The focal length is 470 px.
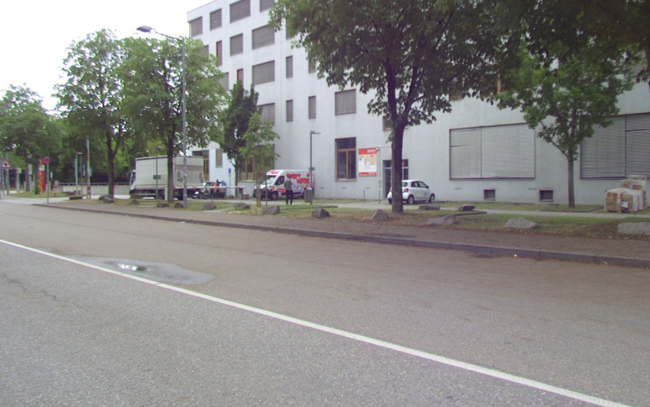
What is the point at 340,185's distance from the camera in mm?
38834

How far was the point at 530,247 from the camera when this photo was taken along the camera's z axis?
964 centimetres

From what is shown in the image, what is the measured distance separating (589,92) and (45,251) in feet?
72.9

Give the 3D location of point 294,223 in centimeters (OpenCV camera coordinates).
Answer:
(-100, 65, 1605)

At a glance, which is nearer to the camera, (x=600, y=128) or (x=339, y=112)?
(x=600, y=128)

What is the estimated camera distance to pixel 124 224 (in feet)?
59.6

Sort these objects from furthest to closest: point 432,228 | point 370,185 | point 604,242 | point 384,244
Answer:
point 370,185
point 432,228
point 384,244
point 604,242

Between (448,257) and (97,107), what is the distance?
3214cm

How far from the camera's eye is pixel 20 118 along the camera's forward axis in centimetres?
4254

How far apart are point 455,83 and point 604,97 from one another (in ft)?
35.2

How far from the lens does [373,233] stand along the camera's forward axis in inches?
503

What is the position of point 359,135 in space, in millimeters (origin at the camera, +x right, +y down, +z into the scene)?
(2778, -5262, 37275)

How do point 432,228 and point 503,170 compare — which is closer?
point 432,228

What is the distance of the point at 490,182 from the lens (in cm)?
2999

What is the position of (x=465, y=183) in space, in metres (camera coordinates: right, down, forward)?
(9.55, -1.34, 31.18)

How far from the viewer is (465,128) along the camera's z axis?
31.1 meters

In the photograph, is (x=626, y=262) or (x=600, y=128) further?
(x=600, y=128)

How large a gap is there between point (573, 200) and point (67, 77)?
31.9 m

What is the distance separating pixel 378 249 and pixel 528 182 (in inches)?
830

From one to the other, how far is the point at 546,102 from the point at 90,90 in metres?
29.3

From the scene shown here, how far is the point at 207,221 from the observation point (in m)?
17.7

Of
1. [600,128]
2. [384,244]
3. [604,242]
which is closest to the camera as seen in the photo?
[604,242]

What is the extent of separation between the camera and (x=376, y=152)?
36152mm
